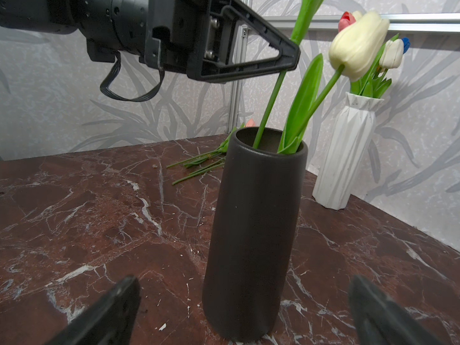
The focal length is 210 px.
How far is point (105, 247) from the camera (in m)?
0.326
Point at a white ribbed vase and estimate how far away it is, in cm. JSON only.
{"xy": [345, 155], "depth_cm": 45.2}
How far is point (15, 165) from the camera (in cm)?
47.8
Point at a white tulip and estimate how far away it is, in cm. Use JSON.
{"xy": [358, 43], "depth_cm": 14.7}
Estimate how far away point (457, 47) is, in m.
0.426
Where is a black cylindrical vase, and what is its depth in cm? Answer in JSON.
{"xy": [254, 234], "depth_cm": 18.8}
